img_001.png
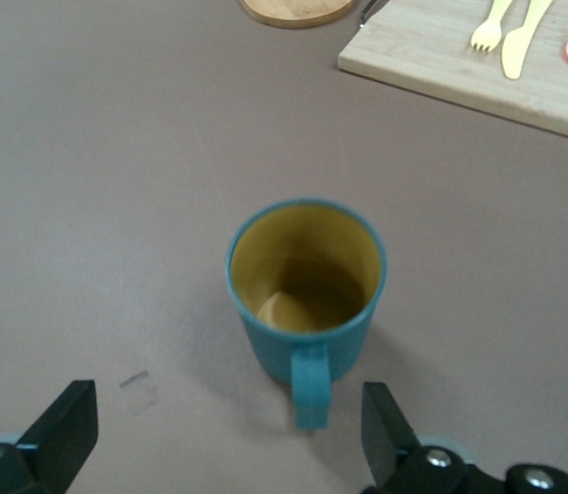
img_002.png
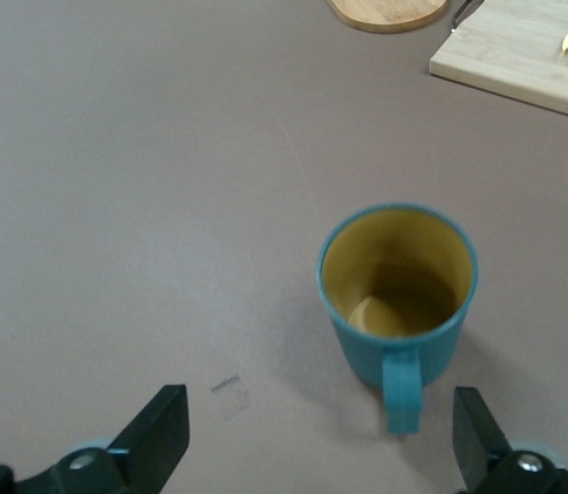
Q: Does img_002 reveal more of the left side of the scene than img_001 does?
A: yes
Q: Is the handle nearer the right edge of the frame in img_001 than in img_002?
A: no
